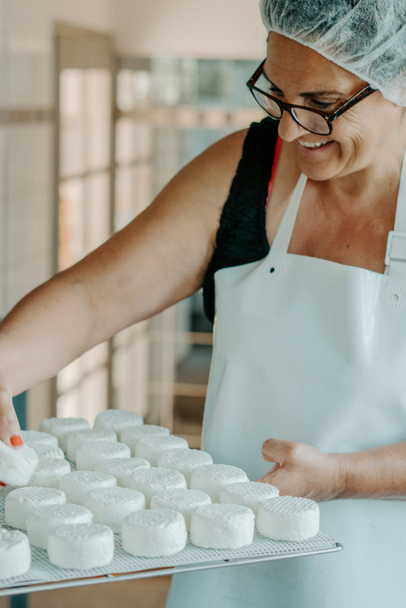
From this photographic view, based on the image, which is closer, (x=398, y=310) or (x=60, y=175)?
(x=398, y=310)

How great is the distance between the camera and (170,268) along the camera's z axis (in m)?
1.33

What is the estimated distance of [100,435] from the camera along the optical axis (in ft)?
4.29

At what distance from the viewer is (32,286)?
3890 millimetres

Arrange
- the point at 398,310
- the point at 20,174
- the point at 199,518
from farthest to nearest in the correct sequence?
1. the point at 20,174
2. the point at 398,310
3. the point at 199,518

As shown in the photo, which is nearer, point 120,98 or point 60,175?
point 60,175

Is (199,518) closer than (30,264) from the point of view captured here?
Yes

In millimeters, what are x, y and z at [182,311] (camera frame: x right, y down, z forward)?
(-159, 55, 5515)

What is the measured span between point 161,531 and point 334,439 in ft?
1.36

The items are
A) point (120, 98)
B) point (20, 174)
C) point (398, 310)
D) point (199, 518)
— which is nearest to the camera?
point (199, 518)

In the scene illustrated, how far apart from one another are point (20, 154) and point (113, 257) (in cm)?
251

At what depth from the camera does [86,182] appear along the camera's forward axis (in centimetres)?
467

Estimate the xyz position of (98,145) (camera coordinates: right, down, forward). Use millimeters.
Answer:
(-719, -1094, 4888)

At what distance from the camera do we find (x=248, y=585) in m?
1.23

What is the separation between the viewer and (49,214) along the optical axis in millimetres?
4064

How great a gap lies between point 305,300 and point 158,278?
28cm

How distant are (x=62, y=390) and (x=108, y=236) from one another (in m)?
1.31

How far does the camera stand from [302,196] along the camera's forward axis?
1.31m

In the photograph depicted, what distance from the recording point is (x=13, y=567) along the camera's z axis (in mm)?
868

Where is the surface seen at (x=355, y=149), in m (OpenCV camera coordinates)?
(0.25, -0.25, 1.15)

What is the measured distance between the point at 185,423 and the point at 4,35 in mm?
3198

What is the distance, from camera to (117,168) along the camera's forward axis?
516 centimetres

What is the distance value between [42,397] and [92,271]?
2862 millimetres
